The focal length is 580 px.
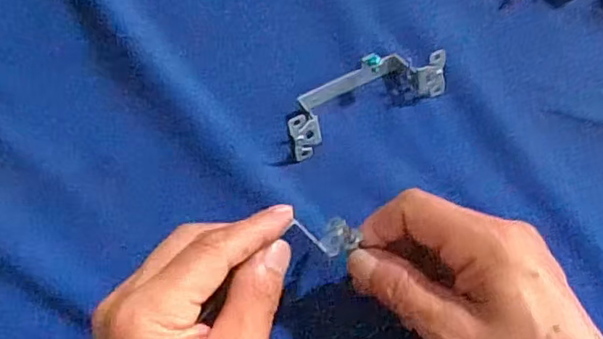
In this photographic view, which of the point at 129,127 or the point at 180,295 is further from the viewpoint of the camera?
the point at 129,127

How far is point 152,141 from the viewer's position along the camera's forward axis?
34.7 centimetres

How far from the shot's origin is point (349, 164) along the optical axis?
0.35 metres

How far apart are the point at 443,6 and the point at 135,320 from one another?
0.941ft

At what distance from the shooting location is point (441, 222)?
0.830 feet

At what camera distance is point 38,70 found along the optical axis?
368 millimetres

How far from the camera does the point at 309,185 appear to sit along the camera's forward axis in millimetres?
340

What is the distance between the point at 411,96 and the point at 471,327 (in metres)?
0.17

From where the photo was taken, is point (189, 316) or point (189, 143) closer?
point (189, 316)

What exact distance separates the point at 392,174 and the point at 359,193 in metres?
0.03

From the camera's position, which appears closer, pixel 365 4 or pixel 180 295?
pixel 180 295

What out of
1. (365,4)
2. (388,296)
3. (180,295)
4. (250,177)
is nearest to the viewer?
(180,295)

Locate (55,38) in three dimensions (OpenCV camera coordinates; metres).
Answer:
(-0.160, -0.085, 0.375)

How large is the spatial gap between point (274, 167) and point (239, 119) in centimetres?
3.8

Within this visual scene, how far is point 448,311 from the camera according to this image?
244 millimetres

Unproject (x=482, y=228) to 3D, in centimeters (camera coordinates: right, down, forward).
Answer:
(7.7, 2.5, 24.6)

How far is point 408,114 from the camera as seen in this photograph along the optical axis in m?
0.36

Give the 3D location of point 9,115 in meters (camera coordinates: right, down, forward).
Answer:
(-0.181, -0.033, 0.356)

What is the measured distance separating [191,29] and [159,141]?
0.253 feet

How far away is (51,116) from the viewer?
0.36 m

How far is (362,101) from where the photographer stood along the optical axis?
0.36 metres

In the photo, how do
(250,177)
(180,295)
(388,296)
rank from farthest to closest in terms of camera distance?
(250,177), (388,296), (180,295)

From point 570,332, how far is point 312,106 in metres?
0.19
